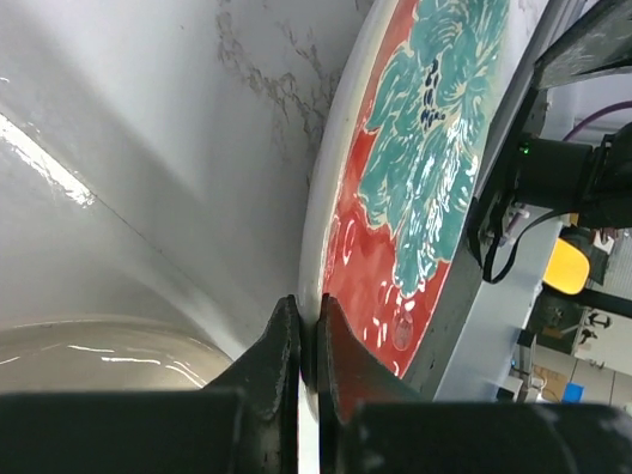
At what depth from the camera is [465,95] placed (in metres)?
0.249

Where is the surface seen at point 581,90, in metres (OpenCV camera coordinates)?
(0.395, -0.219, 0.698)

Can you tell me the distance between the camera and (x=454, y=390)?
489mm

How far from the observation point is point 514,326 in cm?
74.2

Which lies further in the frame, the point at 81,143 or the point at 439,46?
the point at 439,46

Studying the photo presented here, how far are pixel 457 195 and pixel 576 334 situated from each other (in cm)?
537.7

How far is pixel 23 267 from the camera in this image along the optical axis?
10.4 cm

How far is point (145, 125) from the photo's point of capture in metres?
0.122

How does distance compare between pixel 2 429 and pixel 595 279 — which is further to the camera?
pixel 595 279

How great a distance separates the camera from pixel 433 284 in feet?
0.896

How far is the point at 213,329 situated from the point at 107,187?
6.6 cm

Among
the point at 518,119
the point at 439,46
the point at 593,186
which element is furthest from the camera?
the point at 518,119

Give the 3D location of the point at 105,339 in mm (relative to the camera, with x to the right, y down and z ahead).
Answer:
(-57, 28, 127)

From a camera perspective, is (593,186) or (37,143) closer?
(37,143)

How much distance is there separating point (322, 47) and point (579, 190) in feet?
1.035

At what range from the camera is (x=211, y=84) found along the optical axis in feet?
0.447

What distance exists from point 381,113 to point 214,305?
0.100m

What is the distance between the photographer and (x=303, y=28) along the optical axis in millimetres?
164

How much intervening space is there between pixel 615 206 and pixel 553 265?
9.810 ft

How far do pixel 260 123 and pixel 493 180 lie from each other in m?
0.306

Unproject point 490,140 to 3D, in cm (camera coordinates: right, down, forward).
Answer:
(14.5, -8.0, 39.2)

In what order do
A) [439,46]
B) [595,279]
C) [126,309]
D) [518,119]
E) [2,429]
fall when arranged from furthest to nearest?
[595,279]
[518,119]
[439,46]
[126,309]
[2,429]

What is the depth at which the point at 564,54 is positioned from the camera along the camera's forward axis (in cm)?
17.6
